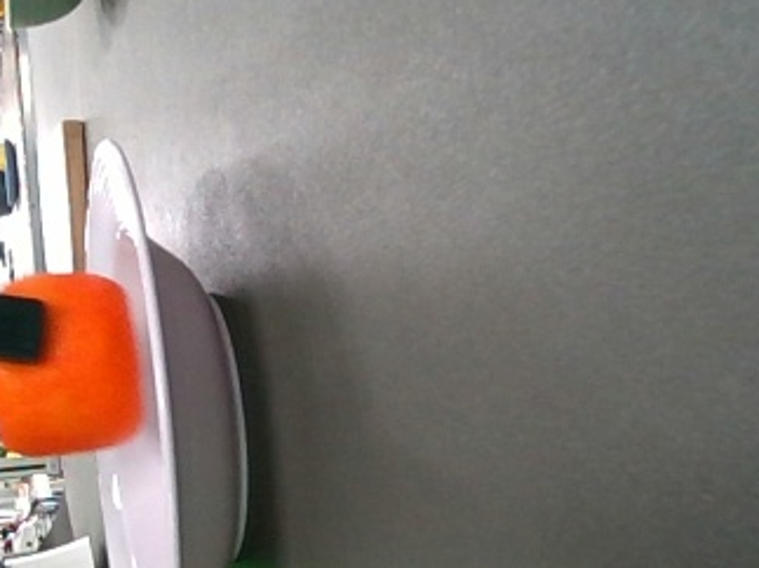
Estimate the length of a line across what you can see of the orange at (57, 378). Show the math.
Real span ≈ 6.7 cm
Endpoints: (45, 273), (66, 455)
Apparent span = √((66 - 45)² + (455 - 273)²) = 183 px
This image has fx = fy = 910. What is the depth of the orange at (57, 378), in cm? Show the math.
Distance from the camera = focal length × real span / apparent span = 910 × 6.7 / 183 = 33.3 cm
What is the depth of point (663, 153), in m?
0.109
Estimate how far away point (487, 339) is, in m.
0.152
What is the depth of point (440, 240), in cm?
16.4
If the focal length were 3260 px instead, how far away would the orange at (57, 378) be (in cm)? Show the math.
Distance from the camera = focal length × real span / apparent span = 3260 × 6.7 / 183 = 119.4 cm
